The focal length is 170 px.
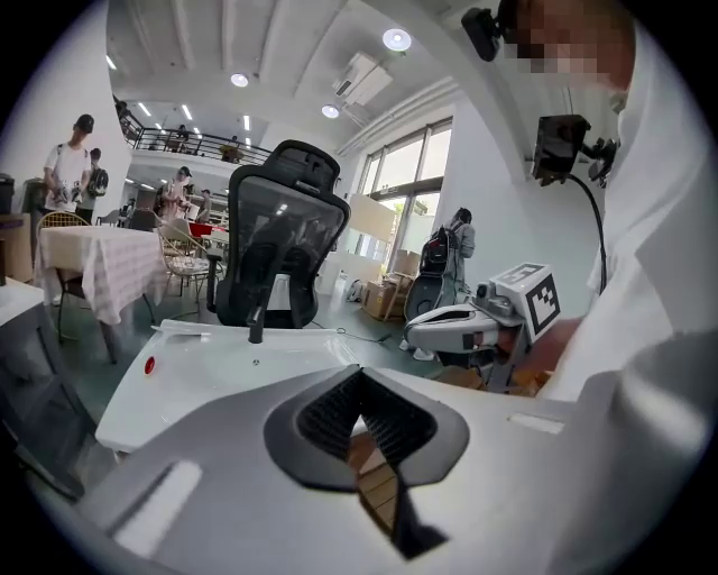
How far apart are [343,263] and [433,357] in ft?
7.531

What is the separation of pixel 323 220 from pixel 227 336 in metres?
0.589

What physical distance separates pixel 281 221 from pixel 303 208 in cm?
10.6

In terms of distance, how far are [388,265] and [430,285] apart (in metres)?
2.461

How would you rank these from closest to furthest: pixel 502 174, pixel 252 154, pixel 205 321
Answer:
pixel 205 321, pixel 502 174, pixel 252 154

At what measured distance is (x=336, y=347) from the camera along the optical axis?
1.893ft

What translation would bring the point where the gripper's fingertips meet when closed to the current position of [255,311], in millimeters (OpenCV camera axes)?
(-278, 16, 292)

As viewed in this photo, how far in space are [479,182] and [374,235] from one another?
2.105 m

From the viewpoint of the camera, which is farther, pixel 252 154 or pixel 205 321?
pixel 252 154

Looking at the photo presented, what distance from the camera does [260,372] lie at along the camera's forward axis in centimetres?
36.2

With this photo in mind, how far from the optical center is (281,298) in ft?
2.216

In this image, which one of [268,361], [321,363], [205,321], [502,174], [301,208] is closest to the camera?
[268,361]

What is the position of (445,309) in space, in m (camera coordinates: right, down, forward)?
(0.125, 0.035, 0.226)

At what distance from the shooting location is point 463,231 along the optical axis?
4.521 feet

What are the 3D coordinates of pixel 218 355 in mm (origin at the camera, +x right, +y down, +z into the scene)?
(-367, 184, 351)

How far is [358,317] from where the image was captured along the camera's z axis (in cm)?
241.6

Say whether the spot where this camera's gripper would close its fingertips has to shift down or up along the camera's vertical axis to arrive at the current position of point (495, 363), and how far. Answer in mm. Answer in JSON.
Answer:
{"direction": "down", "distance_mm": 44}

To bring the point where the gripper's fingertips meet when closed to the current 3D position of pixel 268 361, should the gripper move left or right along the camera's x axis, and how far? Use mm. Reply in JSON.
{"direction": "left", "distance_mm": 253}

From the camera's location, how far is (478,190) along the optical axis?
2.069m

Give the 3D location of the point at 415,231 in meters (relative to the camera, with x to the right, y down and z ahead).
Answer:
(1.252, -1.167, 3.520)

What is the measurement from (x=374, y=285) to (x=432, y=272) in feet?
4.346

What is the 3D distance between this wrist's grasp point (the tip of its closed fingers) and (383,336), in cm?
193.8

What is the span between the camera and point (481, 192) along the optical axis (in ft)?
6.641

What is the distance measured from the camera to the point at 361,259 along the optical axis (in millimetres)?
3479

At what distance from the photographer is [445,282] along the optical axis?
4.525 ft

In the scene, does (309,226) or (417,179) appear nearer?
(309,226)

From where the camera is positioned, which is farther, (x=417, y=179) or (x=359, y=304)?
(x=417, y=179)
